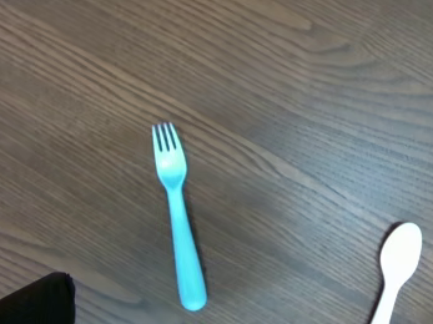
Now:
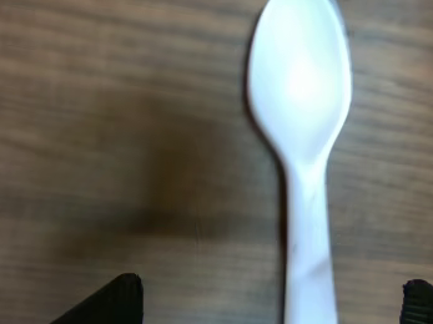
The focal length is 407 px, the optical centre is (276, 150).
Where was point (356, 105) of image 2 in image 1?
[417, 269]
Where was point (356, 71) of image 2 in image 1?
[421, 257]
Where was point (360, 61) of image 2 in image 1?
[424, 253]
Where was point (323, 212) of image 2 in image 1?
[392, 305]
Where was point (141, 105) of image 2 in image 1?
[341, 241]
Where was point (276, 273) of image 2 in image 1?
[366, 320]
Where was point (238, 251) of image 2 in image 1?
[355, 306]
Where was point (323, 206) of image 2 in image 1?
[392, 302]
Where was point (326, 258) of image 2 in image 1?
[387, 322]
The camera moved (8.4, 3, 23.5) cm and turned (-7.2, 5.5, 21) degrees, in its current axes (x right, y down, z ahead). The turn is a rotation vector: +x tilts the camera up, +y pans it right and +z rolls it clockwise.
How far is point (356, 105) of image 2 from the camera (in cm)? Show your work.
Same point in image 1: (417, 269)
Lens distortion: small
Without the rotation = (417, 269) rotated by (7.2, -5.5, -21) degrees = (395, 165)
Parallax in y = 165 − 105 = 60 px
Pixels from centre = 165 − 150 = 15 px
Depth = (focal length × move down − pixels from centre × move ahead) ÷ parallax = (407 × 3 − 15 × 23.5) ÷ 60 = (1221 − 352.5) ÷ 60 = 868.5 ÷ 60 = 14.5 cm
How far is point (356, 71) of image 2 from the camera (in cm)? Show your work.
Same point in image 1: (421, 257)
Lens distortion: small
Without the rotation = (421, 257) rotated by (7.2, -5.5, -21) degrees = (395, 154)
Parallax in y = 154 − 71 = 83 px
Pixels from centre = 154 − 150 = 4 px
Depth = (focal length × move down − pixels from centre × move ahead) ÷ parallax = (407 × 3 − 4 × 23.5) ÷ 83 = (1221 − 94) ÷ 83 = 1127 ÷ 83 = 13.6 cm
